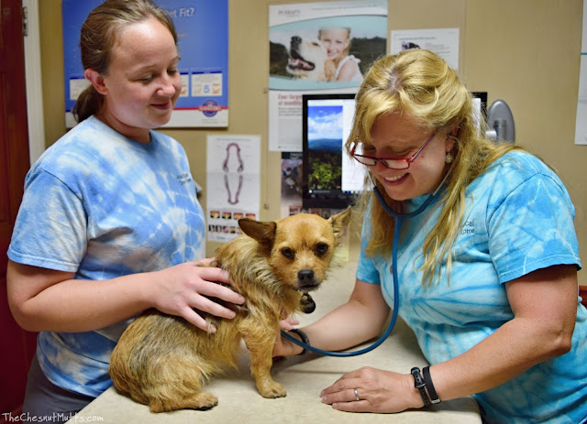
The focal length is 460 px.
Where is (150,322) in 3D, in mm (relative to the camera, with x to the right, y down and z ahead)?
(-338, 263, 1081)

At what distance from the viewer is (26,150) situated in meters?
2.29

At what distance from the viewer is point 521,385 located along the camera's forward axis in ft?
3.56

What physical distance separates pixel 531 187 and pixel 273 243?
23.2 inches

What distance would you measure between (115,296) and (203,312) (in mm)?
206

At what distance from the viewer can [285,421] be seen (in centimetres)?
99

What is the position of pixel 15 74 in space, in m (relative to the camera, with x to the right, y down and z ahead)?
(-1.35, -0.67, 2.22)

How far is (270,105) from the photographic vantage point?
6.85 ft

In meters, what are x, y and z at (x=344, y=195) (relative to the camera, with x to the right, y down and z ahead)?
(0.23, -0.07, 2.03)

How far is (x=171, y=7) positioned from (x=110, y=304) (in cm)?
160

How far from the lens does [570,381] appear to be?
1.08m

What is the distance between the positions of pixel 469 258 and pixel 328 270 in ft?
1.08

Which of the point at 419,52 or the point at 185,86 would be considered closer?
the point at 419,52

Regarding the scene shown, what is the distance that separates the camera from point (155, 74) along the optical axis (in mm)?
1163

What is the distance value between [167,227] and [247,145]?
0.99 metres

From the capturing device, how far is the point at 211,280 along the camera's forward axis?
1088 millimetres

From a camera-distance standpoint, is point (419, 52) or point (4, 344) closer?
point (419, 52)

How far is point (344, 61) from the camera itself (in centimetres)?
199

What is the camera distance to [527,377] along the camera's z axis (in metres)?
1.08

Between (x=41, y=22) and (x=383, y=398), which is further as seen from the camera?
(x=41, y=22)

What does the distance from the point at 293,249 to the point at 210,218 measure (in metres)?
1.25
